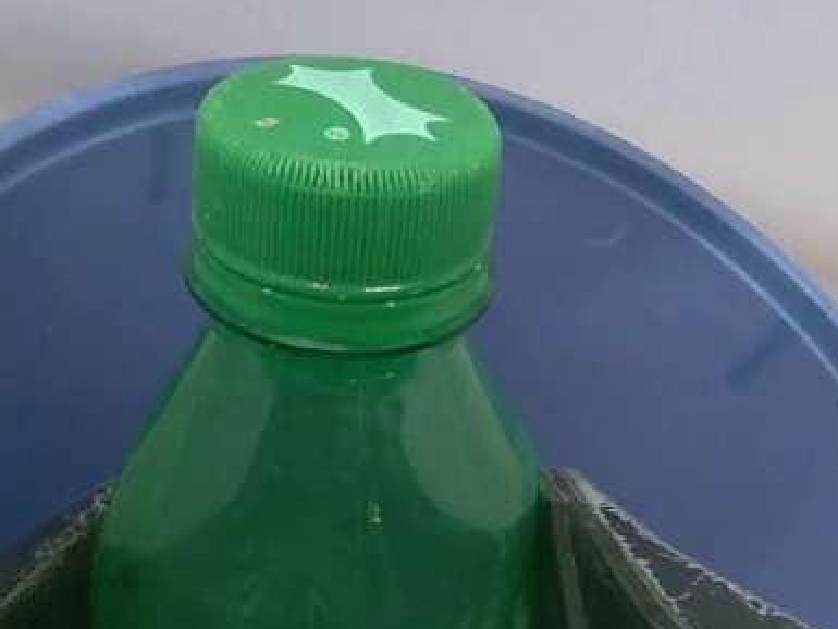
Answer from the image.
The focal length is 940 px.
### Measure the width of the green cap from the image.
Around 30 millimetres.

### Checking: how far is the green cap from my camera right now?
Around 88 millimetres.

